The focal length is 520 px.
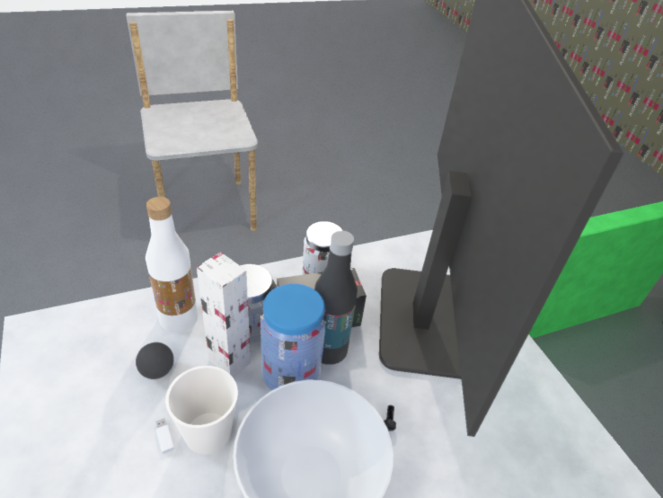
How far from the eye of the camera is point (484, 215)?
0.593 m

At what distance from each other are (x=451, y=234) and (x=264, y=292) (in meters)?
0.278

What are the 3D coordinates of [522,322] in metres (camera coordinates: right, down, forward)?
(0.161, 0.062, 0.435)

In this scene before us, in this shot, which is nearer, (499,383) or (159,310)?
(499,383)

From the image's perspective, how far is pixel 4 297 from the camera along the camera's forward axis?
1.998 metres

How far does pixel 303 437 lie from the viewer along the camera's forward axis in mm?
693

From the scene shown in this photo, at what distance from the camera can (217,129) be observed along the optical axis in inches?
84.89

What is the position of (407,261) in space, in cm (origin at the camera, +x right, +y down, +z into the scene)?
(14.4, 2.3, 97.6)

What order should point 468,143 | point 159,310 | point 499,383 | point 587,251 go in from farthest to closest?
point 587,251 > point 159,310 > point 468,143 > point 499,383

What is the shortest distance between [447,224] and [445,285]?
251 millimetres

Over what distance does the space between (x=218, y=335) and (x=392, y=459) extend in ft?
0.910

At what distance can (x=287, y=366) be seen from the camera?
27.13 inches

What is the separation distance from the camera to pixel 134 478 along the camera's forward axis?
0.644 m

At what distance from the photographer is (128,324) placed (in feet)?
2.681

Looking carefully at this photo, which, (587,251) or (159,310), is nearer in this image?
(159,310)

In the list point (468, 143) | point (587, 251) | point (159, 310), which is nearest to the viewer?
point (468, 143)

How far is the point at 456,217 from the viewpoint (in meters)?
0.687

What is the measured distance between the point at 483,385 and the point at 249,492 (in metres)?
0.299

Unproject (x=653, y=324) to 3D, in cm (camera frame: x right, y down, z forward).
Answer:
(135.2, 31.5, 216.0)

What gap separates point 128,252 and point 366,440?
72.00 inches

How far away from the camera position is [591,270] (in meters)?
1.852

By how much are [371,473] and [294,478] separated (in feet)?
0.322
